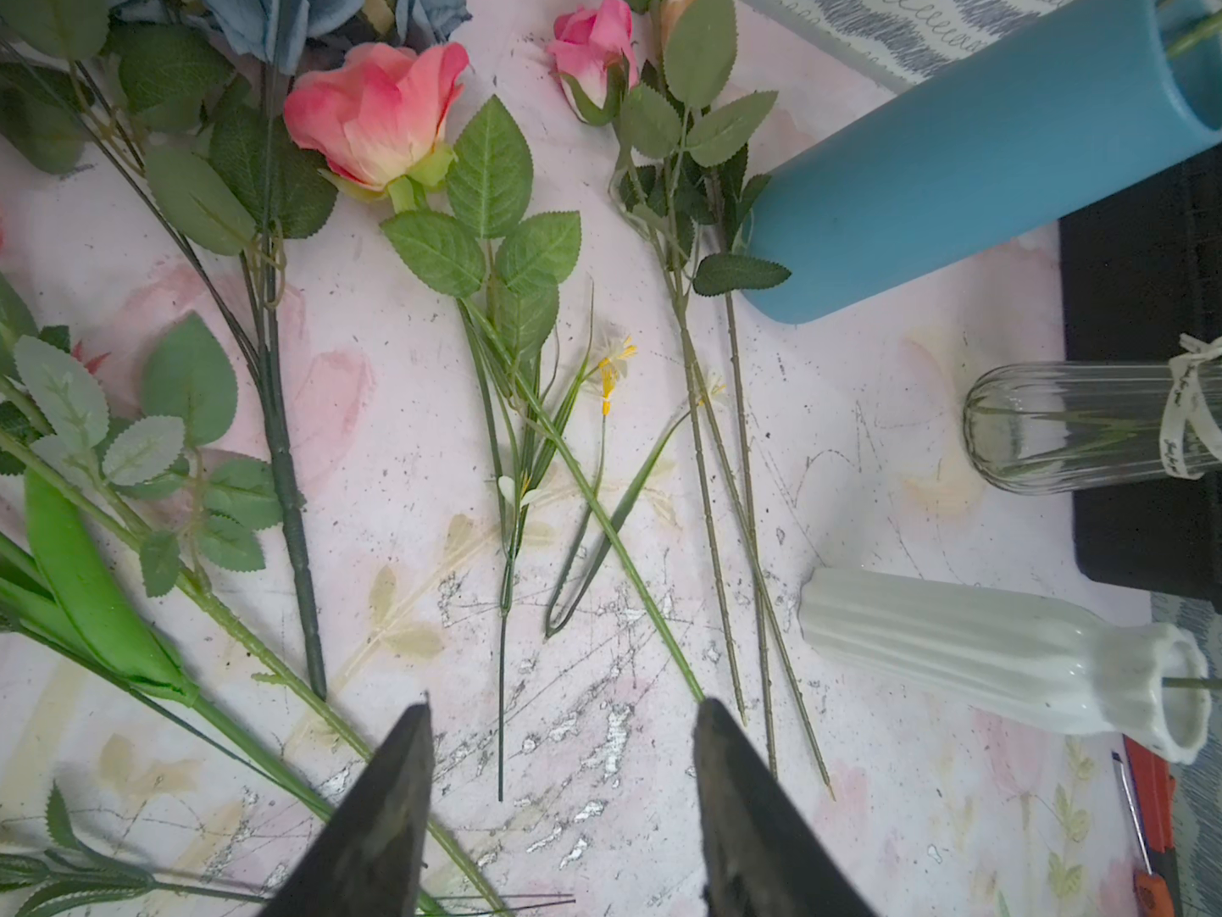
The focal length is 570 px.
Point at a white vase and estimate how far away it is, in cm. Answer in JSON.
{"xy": [1019, 653], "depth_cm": 26.7}
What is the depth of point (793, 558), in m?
0.391
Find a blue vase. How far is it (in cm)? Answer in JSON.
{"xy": [1064, 113], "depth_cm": 22.6}
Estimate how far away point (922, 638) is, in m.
0.309
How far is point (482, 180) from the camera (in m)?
0.269
